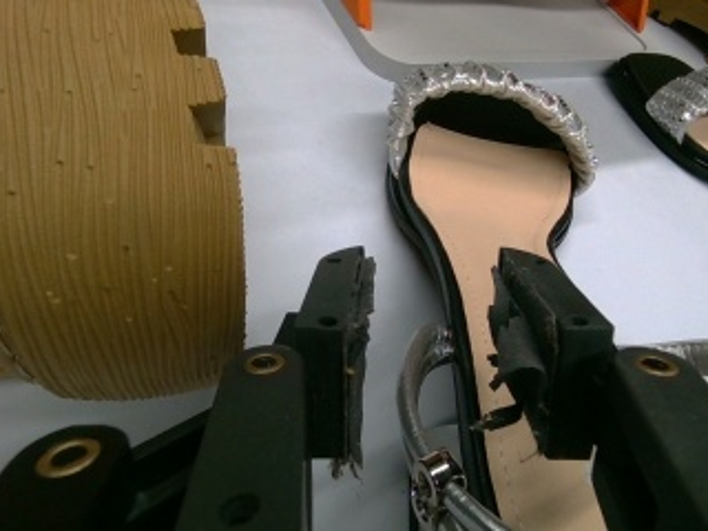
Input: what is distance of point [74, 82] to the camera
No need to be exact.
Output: approx. 83 mm
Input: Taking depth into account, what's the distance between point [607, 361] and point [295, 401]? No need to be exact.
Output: approx. 48 mm
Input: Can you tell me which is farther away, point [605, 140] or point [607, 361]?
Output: point [605, 140]
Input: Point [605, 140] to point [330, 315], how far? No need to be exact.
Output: approx. 258 mm
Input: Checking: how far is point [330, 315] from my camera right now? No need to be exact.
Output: approx. 79 mm
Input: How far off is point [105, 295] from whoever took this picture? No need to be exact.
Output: approx. 83 mm
